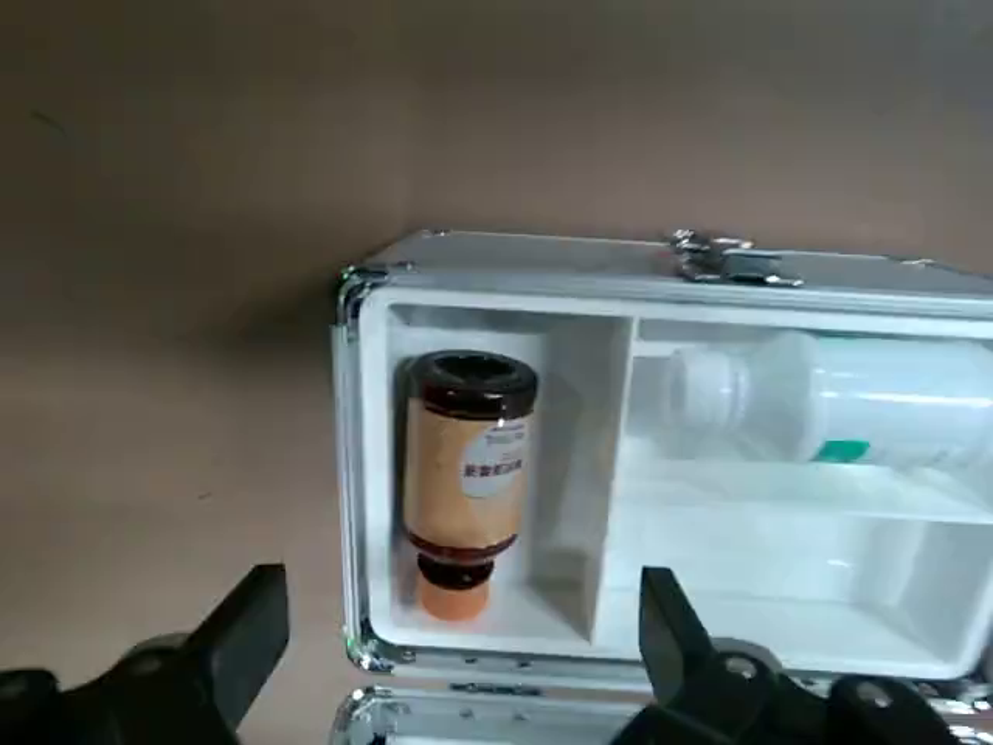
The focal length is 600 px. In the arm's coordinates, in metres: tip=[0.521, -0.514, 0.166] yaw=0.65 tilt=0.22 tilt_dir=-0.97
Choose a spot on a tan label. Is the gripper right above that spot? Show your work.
Tan label: at (467, 466)
Spot straight below the gripper: (478, 485)
Error right in the picture ≈ -0.003 m
Error up in the picture ≈ 0.007 m
Picture right, in the arm's axes = (cos(yaw), sin(yaw)) = (cos(0.65), sin(0.65)) = (0.796, 0.605)
Picture up, in the arm's axes = (-sin(yaw), cos(yaw)) = (-0.605, 0.796)
Move = error right * picture right + error up * picture up = -0.003 * (0.796, 0.605) + 0.007 * (-0.605, 0.796) = (-0.007, 0.004) m
Target = tip + move = (0.521, -0.514) + (-0.007, 0.004) = (0.514, -0.510) m
Length of the move = sqrt((-0.007)^2 + 0.004^2) = 0.008 m
Lined up (within 0.02 m)? 0.008 < 0.02, so yes
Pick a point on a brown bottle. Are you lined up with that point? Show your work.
Brown bottle: at (470, 407)
Spot straight below the gripper: (478, 485)
Error right in the picture ≈ -0.002 m
Error up in the picture ≈ 0.028 m
Picture right, in the arm's axes = (cos(yaw), sin(yaw)) = (cos(0.65), sin(0.65)) = (0.796, 0.605)
Picture up, in the arm's axes = (-sin(yaw), cos(yaw)) = (-0.605, 0.796)
Move = error right * picture right + error up * picture up = -0.002 * (0.796, 0.605) + 0.028 * (-0.605, 0.796) = (-0.019, 0.021) m
Target = tip + move = (0.521, -0.514) + (-0.019, 0.021) = (0.502, -0.493) m
Length of the move = sqrt((-0.019)^2 + 0.021^2) = 0.028 m
Lined up (within 0.02 m)? 0.028 >= 0.02, so no
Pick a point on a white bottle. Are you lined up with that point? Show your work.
White bottle: at (795, 396)
Spot straight below the gripper: (478, 485)
Error right in the picture ≈ 0.101 m
Error up in the picture ≈ 0.031 m
Picture right, in the arm's axes = (cos(yaw), sin(yaw)) = (cos(0.65), sin(0.65)) = (0.796, 0.605)
Picture up, in the arm's axes = (-sin(yaw), cos(yaw)) = (-0.605, 0.796)
Move = error right * picture right + error up * picture up = 0.101 * (0.796, 0.605) + 0.031 * (-0.605, 0.796) = (0.062, 0.086) m
Target = tip + move = (0.521, -0.514) + (0.062, 0.086) = (0.583, -0.428) m
Length of the move = sqrt(0.062^2 + 0.086^2) = 0.106 m
Lined up (within 0.02 m)? 0.106 >= 0.02, so no
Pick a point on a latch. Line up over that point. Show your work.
Latch: at (708, 256)
Spot straight below the gripper: (478, 485)
Error right in the picture ≈ 0.073 m
Error up in the picture ≈ 0.073 m
Picture right, in the arm's axes = (cos(yaw), sin(yaw)) = (cos(0.65), sin(0.65)) = (0.796, 0.605)
Picture up, in the arm's axes = (-sin(yaw), cos(yaw)) = (-0.605, 0.796)
Move = error right * picture right + error up * picture up = 0.073 * (0.796, 0.605) + 0.073 * (-0.605, 0.796) = (0.014, 0.102) m
Target = tip + move = (0.521, -0.514) + (0.014, 0.102) = (0.535, -0.412) m
Length of the move = sqrt(0.014^2 + 0.102^2) = 0.103 m
Lined up before moving (within 0.02 m)? 0.103 >= 0.02, so no
